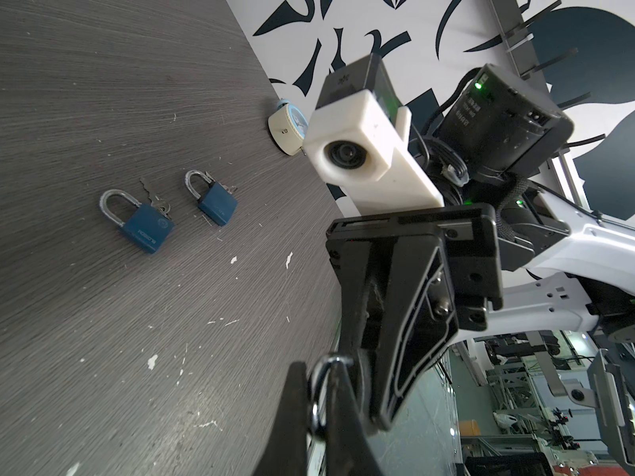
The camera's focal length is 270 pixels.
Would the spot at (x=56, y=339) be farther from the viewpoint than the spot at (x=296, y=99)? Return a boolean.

false

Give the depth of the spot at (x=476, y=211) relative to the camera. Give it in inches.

about 5.5 inches

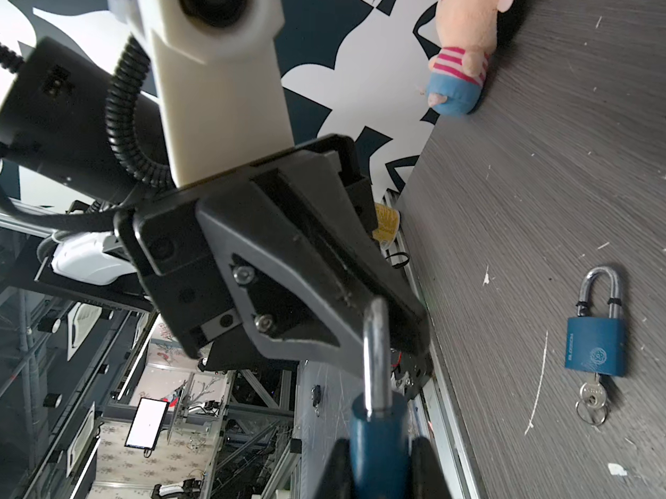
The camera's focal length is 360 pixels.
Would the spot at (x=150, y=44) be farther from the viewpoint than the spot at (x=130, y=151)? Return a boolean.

false

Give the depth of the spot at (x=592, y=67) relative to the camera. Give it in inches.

about 11.5 inches

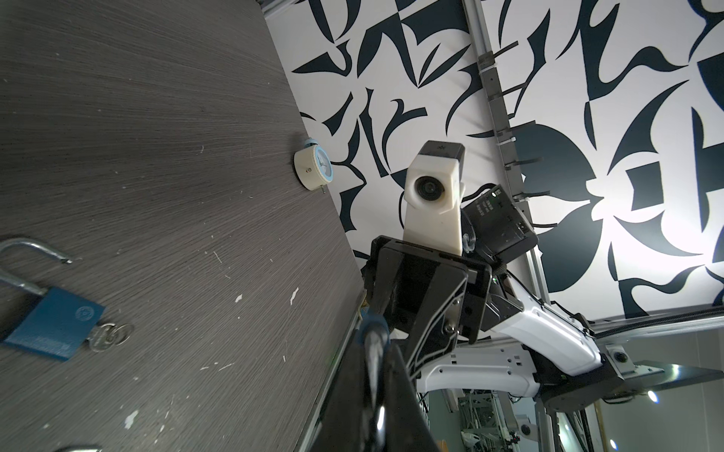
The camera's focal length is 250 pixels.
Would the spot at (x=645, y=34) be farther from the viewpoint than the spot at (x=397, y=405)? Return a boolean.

true

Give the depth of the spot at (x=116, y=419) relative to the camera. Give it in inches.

about 7.8 inches

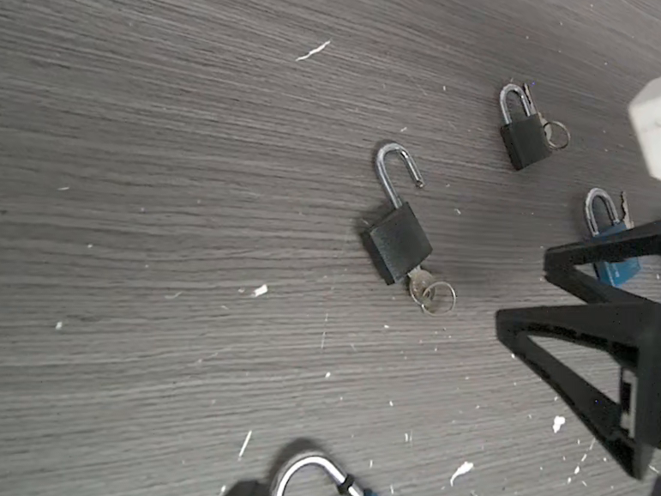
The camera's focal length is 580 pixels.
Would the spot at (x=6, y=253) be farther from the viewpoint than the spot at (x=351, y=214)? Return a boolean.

false

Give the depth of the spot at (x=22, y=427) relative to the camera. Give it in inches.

about 8.9 inches

